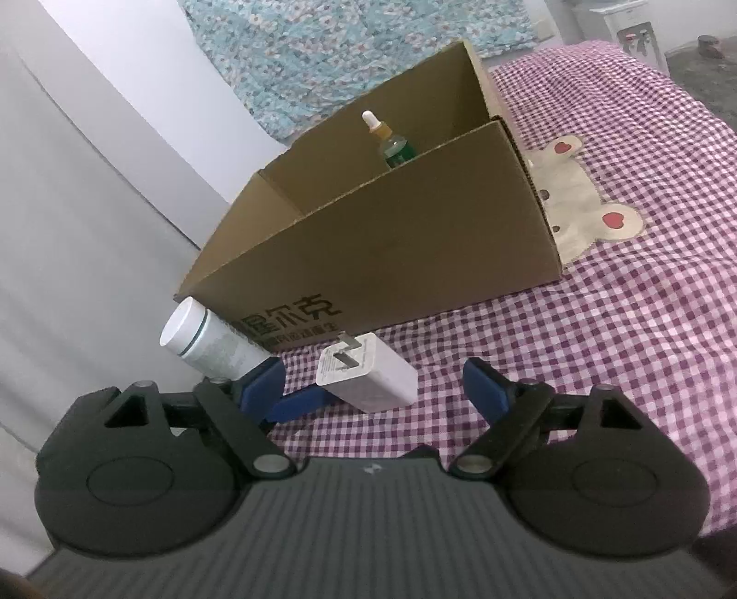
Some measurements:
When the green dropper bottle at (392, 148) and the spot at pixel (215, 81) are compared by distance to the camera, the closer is the green dropper bottle at (392, 148).
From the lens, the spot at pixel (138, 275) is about 1.078 m away.
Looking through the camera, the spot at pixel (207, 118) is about 1.139 m away.
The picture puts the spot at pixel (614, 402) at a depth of 0.070 m.
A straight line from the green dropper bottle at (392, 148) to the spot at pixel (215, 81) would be 1.379 m long.
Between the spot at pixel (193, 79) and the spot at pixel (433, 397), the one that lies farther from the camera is the spot at pixel (193, 79).
